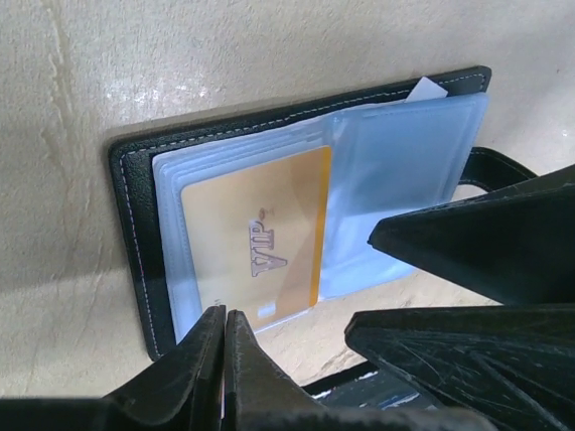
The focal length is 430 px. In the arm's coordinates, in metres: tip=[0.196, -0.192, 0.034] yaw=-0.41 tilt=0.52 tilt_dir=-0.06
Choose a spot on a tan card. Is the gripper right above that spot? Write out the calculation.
Tan card: at (253, 208)
Going straight down, the gripper lands at: (203, 282)
Gap right in the picture ≈ 0.020 m
Gap up in the picture ≈ 0.027 m
Picture right, in the arm's axes = (cos(yaw), sin(yaw)) = (cos(-0.41), sin(-0.41)) = (0.917, -0.399)
Picture up, in the arm's axes = (-sin(yaw), cos(yaw)) = (0.399, 0.917)
Move = gap right × picture right + gap up × picture up = 0.020 × (0.917, -0.399) + 0.027 × (0.399, 0.917) = (0.029, 0.017) m
Goal = tip + move = (0.196, -0.192) + (0.029, 0.017) = (0.225, -0.175) m
Distance to move = √(0.029² + 0.017²) = 0.034 m
Lined up (within 0.02 m)? 0.034 ≥ 0.02, so no
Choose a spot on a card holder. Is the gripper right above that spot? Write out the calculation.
Card holder: at (134, 151)
Going straight down, the gripper lands at: (203, 282)
Gap right in the picture ≈ -0.017 m
Gap up in the picture ≈ 0.056 m
Picture right, in the arm's axes = (cos(yaw), sin(yaw)) = (cos(-0.41), sin(-0.41)) = (0.917, -0.399)
Picture up, in the arm's axes = (-sin(yaw), cos(yaw)) = (0.399, 0.917)
Move = gap right × picture right + gap up × picture up = -0.017 × (0.917, -0.399) + 0.056 × (0.399, 0.917) = (0.007, 0.058) m
Goal = tip + move = (0.196, -0.192) + (0.007, 0.058) = (0.203, -0.134) m
Distance to move = √(0.007² + 0.058²) = 0.058 m
Lined up (within 0.02 m)? 0.058 ≥ 0.02, so no
